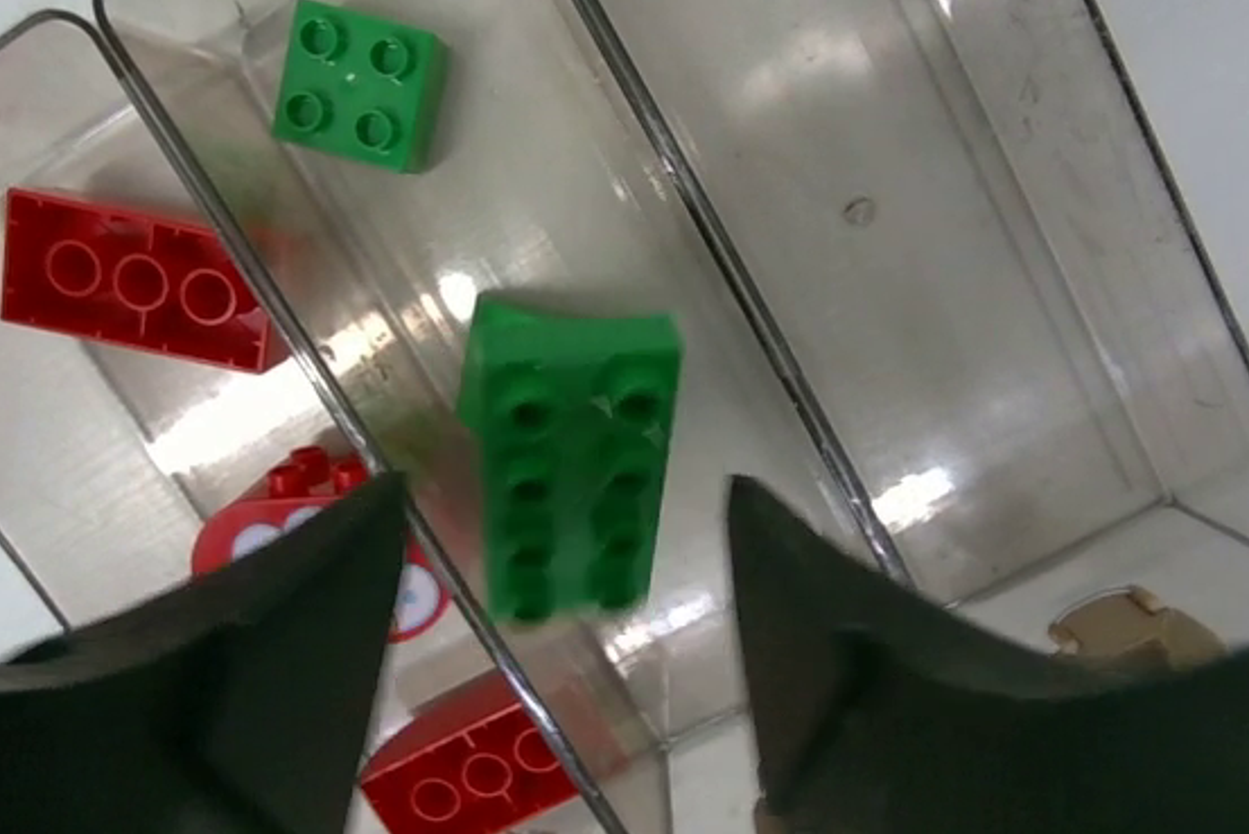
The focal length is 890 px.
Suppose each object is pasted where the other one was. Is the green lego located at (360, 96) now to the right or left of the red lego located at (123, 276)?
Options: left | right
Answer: left
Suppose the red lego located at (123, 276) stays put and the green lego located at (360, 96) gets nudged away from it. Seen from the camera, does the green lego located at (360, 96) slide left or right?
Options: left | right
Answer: right
